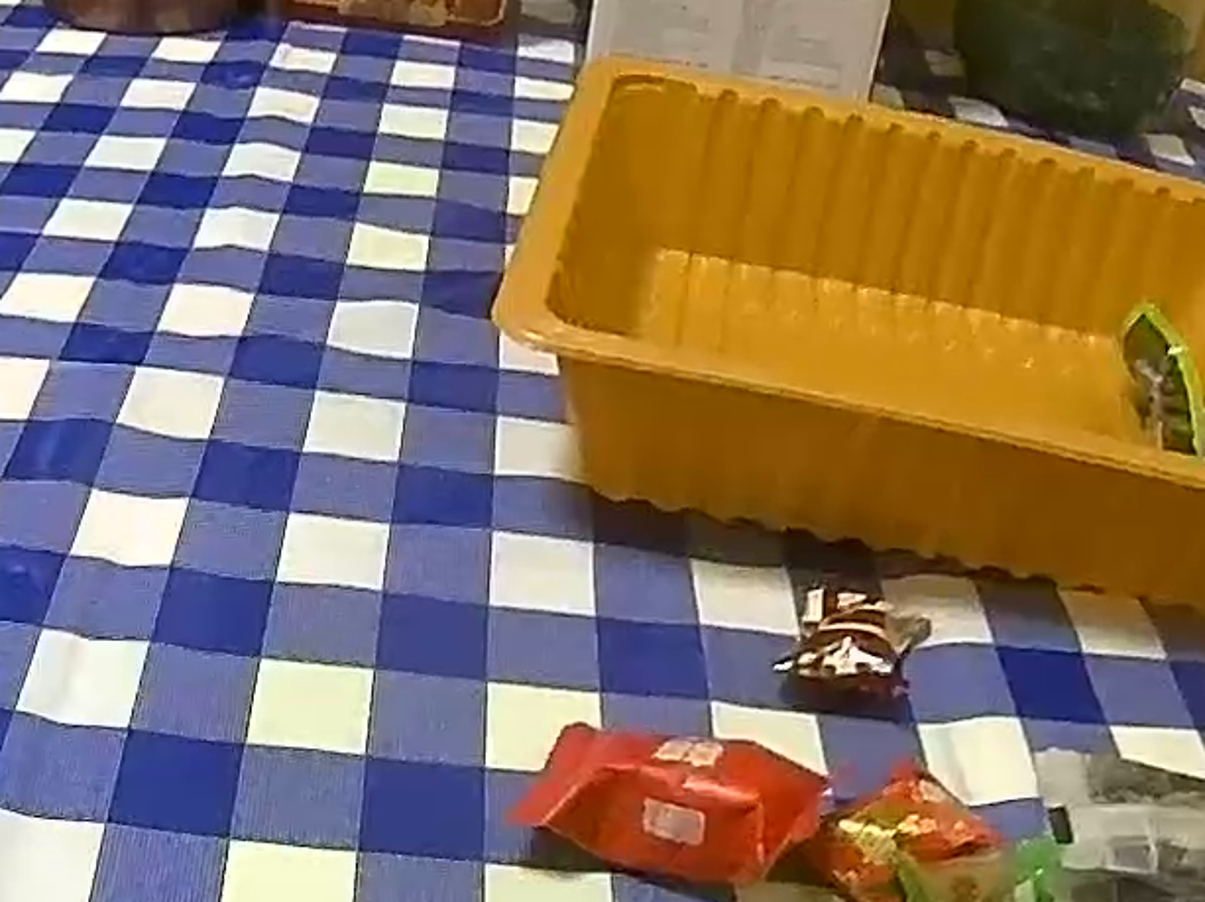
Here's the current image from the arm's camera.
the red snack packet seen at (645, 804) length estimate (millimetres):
61
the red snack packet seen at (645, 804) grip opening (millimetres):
29
